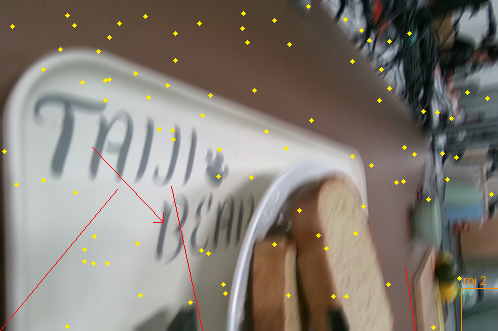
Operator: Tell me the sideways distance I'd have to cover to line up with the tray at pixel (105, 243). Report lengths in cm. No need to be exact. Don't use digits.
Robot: Six centimetres left.
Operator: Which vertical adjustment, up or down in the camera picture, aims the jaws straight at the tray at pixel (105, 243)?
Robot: Up.
